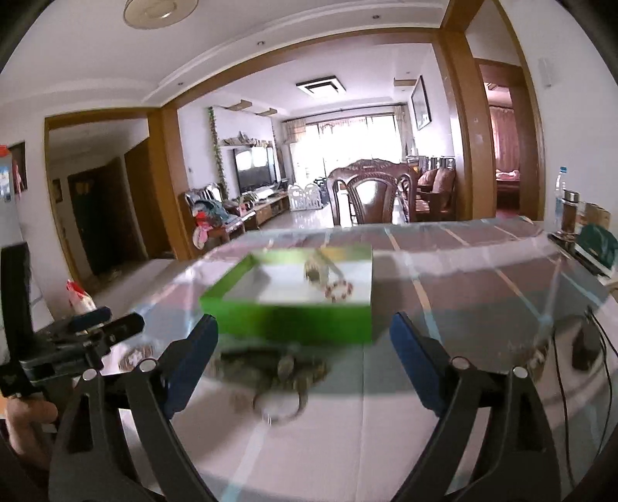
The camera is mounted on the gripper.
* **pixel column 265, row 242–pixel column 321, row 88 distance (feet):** 14.0
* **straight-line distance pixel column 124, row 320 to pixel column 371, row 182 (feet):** 3.6
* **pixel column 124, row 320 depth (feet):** 0.5
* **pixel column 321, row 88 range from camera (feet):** 12.3
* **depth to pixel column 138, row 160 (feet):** 9.8
